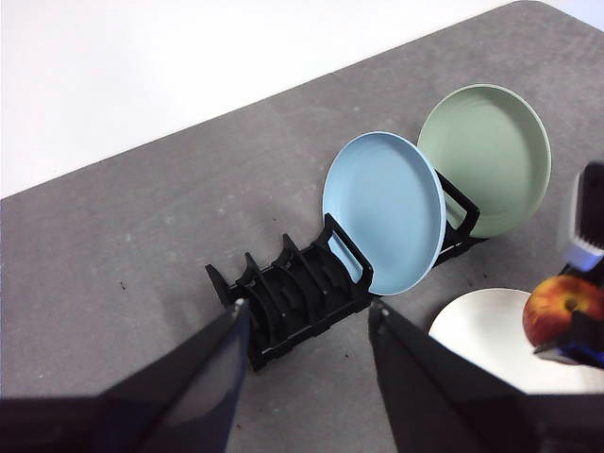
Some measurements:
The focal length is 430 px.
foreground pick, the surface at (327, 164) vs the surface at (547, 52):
the surface at (327, 164)
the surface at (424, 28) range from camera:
97.1 cm
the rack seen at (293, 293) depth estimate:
56.7 cm
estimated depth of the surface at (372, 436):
47.2 cm
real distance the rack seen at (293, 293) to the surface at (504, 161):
32.4 cm
